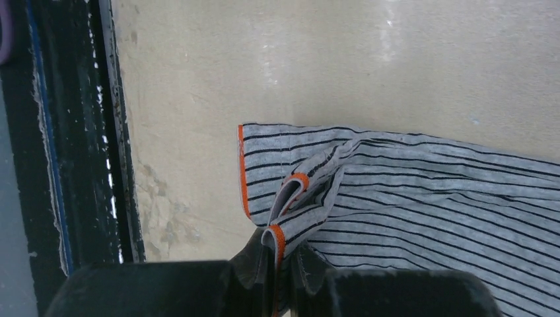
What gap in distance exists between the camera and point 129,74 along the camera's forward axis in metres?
0.22

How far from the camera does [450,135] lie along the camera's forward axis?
0.16 m

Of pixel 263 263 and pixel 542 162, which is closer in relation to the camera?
pixel 263 263

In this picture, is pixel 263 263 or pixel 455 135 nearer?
pixel 263 263

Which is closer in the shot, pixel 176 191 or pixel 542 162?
pixel 542 162

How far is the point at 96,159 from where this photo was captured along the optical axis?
23.7cm

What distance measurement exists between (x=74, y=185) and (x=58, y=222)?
1.57 inches

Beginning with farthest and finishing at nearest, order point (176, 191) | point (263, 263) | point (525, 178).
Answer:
point (176, 191) → point (525, 178) → point (263, 263)

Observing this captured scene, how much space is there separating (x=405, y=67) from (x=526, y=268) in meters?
0.12

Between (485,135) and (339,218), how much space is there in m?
0.09

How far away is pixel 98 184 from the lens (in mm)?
240

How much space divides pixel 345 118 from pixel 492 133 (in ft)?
0.26

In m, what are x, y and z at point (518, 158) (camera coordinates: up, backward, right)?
(0.002, -0.146, 0.120)

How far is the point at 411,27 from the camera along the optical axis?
0.16m

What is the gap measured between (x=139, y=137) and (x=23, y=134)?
0.12m

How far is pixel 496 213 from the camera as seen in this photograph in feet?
0.48

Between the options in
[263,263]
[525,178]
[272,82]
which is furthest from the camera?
[272,82]

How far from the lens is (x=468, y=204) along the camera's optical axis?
151mm

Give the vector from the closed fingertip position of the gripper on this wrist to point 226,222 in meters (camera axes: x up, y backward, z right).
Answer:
(-0.008, -0.064, -0.041)

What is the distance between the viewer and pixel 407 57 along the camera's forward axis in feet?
0.52

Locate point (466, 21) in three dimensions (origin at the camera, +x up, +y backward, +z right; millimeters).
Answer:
(74, -149, 95)

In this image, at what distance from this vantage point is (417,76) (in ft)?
0.52

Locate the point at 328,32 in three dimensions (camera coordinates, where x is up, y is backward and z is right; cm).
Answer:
(7.8, -17.1, 2.6)

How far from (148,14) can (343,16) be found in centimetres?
14.3

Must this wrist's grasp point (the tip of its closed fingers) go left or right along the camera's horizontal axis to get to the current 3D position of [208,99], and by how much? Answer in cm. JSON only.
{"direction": "left", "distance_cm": 5.2}

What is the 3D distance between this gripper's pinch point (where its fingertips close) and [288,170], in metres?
0.03

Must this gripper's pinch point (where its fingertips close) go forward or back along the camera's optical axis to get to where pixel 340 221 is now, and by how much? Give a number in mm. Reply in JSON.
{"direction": "forward", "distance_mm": 20}
